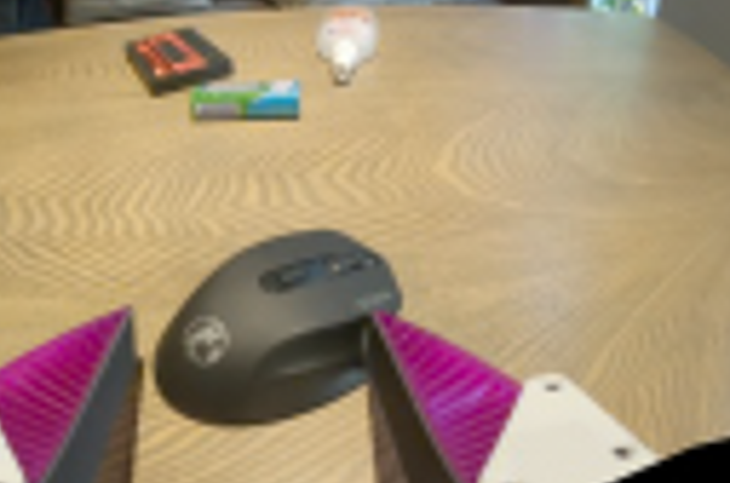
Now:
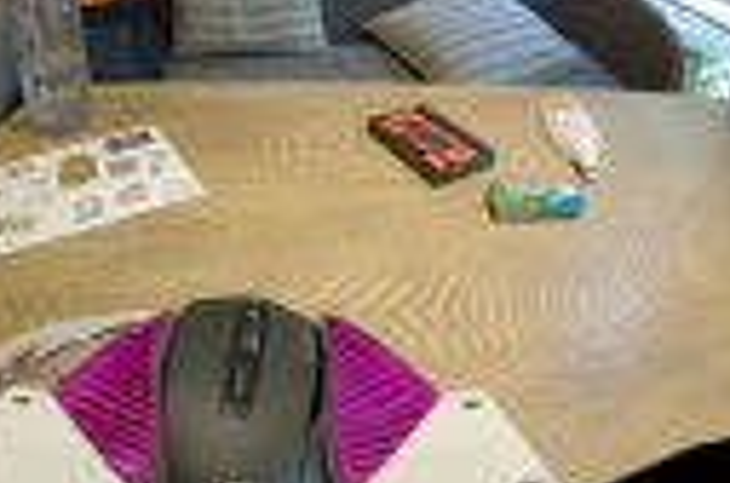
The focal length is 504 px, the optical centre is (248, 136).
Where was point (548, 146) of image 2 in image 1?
[313, 55]
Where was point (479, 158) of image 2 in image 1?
[211, 66]
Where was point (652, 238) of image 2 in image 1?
[400, 134]
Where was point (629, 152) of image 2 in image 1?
[423, 55]
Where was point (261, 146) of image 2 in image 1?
[30, 76]
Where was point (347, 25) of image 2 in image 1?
out of view
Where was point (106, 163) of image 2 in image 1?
out of view
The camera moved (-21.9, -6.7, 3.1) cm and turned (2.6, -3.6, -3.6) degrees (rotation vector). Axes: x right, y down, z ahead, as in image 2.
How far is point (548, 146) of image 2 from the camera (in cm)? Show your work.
Same point in image 1: (313, 55)
Lens distortion: too large to triangulate
Depth ≈ 47.4 cm
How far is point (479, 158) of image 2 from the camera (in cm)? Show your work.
Same point in image 1: (211, 66)
Lens distortion: too large to triangulate
Depth ≈ 43.8 cm
